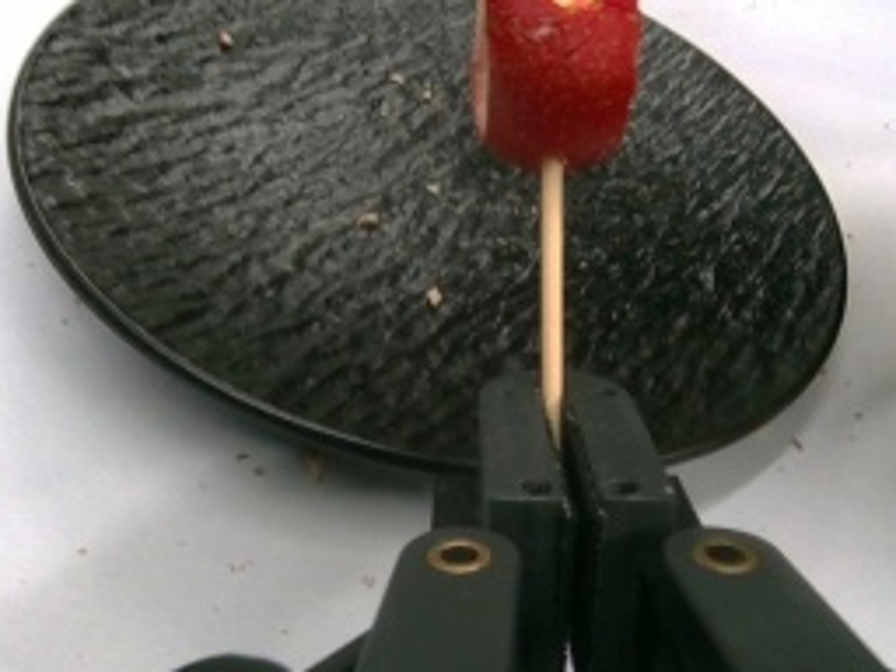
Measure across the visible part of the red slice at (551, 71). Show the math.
Physical span ≈ 1.9 cm
Opposite edges: (474, 71), (635, 71)
Apparent span = 635 - 474 = 161 px
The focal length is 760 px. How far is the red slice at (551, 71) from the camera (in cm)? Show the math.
Distance from the camera = focal length * physical span / apparent span = 760 * 1.9 / 161 = 9.0 cm
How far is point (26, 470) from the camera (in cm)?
13.9
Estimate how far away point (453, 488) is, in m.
0.090
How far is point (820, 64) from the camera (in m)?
0.326
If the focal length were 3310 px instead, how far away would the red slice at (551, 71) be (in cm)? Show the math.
Distance from the camera = focal length * physical span / apparent span = 3310 * 1.9 / 161 = 39.1 cm
